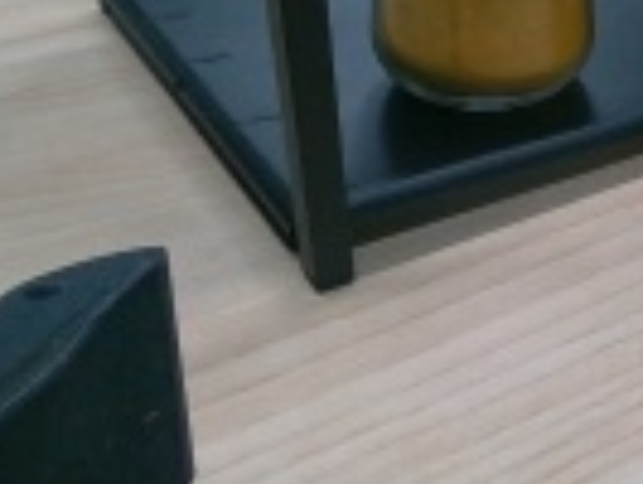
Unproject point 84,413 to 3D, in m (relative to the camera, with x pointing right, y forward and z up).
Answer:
(-0.016, 0.082, -0.012)

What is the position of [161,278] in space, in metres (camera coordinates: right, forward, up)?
(-0.013, 0.093, -0.003)

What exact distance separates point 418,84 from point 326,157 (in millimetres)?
72

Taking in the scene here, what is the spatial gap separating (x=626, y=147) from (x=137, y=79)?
0.174 m

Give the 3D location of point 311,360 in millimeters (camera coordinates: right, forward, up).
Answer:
(-1, 255, -28)

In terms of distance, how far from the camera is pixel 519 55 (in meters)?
0.301

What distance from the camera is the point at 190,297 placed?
28.1cm

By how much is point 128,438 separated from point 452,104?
23.9 centimetres

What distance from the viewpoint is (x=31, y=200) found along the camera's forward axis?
0.327 metres

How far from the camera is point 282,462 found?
229 mm

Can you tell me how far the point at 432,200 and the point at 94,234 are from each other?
9.3cm

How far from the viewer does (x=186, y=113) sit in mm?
355

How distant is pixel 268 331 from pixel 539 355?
66 millimetres

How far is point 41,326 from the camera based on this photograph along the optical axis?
84 millimetres

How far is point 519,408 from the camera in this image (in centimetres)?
23.1

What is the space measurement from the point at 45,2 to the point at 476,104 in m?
0.213

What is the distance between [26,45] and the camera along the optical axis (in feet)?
1.367

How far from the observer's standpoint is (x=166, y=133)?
1.154 feet
